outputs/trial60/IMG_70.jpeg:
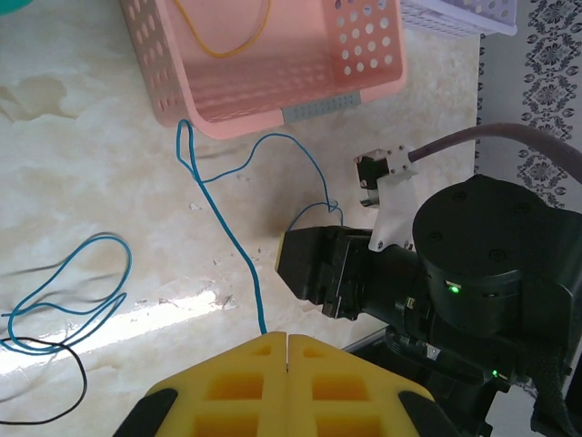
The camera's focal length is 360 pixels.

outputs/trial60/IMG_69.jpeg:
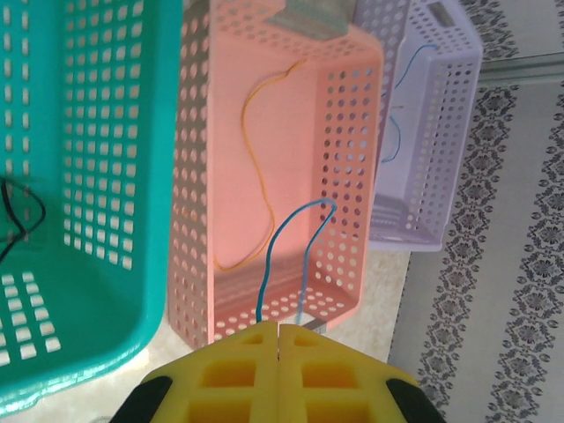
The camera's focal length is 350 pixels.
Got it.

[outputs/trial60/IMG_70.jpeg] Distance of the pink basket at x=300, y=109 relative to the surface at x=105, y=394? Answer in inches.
10.2 in.
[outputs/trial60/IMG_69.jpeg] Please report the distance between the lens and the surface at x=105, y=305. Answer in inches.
7.9 in.
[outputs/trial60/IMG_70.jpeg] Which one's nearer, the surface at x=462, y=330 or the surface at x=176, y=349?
The surface at x=462, y=330.
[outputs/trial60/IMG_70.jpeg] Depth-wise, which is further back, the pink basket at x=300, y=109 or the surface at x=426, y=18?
The surface at x=426, y=18.
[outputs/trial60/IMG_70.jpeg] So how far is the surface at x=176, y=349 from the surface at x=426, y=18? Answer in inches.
16.2 in.
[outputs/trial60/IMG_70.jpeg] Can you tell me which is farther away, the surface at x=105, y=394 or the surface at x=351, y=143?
The surface at x=351, y=143.
